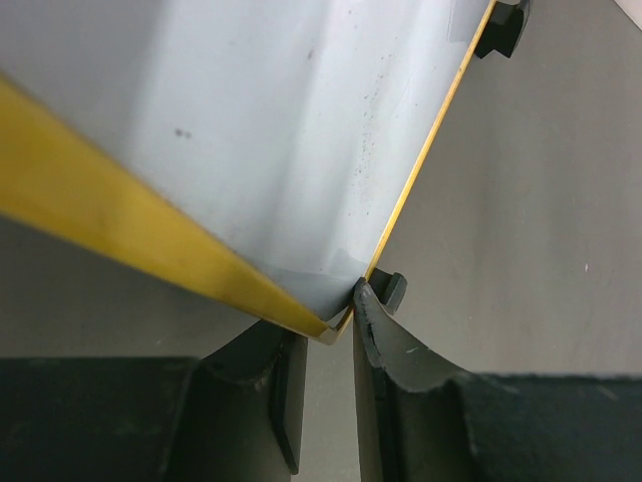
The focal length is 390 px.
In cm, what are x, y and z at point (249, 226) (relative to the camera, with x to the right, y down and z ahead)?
(-1.6, -0.3, 8.1)

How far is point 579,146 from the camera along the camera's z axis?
280mm

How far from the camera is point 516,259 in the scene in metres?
0.247

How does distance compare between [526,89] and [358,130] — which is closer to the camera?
[358,130]

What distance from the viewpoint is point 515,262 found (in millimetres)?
246

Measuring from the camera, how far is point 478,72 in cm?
21.1

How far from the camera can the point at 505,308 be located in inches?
9.61

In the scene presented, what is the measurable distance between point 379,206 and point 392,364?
6.6 centimetres

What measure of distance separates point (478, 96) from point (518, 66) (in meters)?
0.043

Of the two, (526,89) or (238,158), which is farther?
(526,89)

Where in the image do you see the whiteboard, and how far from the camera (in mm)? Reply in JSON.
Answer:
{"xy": [281, 132], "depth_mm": 79}

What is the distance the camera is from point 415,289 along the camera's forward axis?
198mm

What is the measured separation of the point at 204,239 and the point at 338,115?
0.152 ft

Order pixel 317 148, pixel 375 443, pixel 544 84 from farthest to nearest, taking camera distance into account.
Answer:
1. pixel 544 84
2. pixel 317 148
3. pixel 375 443

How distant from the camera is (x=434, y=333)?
20.9 cm

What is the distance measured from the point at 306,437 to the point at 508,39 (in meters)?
0.202

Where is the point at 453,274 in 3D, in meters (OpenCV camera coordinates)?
(0.070, 0.018, 0.214)

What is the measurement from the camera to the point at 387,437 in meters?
0.060
